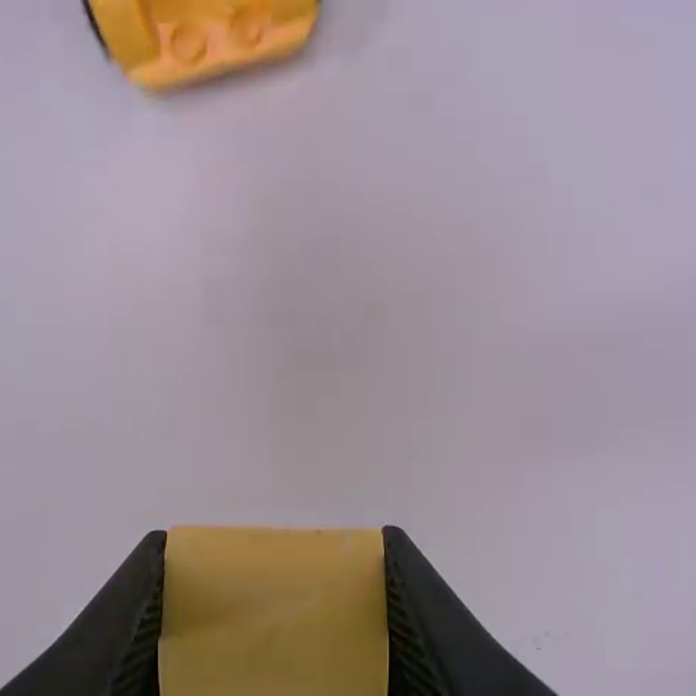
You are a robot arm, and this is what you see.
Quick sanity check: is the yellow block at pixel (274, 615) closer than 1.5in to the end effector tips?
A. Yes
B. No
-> A. Yes
